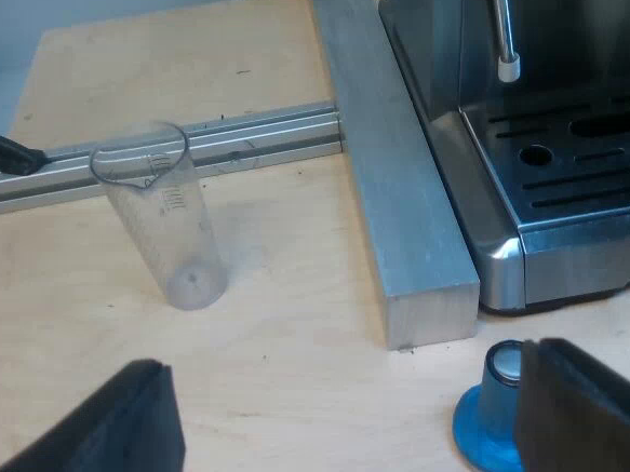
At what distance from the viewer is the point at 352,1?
560 mm

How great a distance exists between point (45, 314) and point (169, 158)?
0.141m

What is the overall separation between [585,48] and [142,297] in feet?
1.061

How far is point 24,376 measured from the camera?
39.2 centimetres

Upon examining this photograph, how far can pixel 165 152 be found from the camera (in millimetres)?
370

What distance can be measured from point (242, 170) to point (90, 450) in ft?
1.395

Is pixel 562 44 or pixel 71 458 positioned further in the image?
pixel 562 44

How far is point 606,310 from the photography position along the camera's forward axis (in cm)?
37.5

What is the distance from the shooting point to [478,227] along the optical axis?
35.9 centimetres

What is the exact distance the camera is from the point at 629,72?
1.419 feet

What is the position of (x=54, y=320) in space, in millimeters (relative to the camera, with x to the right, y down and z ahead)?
(-166, 54, 421)

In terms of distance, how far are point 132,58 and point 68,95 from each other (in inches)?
2.84

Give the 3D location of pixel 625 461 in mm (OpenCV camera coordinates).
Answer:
(37, 27, 77)

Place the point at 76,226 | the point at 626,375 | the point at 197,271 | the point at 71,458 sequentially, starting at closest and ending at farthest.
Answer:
1. the point at 71,458
2. the point at 626,375
3. the point at 197,271
4. the point at 76,226

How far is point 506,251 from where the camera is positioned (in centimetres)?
34.6

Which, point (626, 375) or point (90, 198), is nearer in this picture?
point (626, 375)

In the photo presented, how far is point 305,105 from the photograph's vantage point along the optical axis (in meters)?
0.501

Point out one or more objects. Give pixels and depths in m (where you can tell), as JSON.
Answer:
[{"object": "blue tamper", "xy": [494, 429], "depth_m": 0.306}, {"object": "slotted rail", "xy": [238, 143], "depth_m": 0.487}, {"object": "steam wand", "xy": [505, 36], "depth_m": 0.391}, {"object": "thick aluminium bar", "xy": [400, 180], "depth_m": 0.397}, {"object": "clear measuring glass", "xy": [168, 224]}]
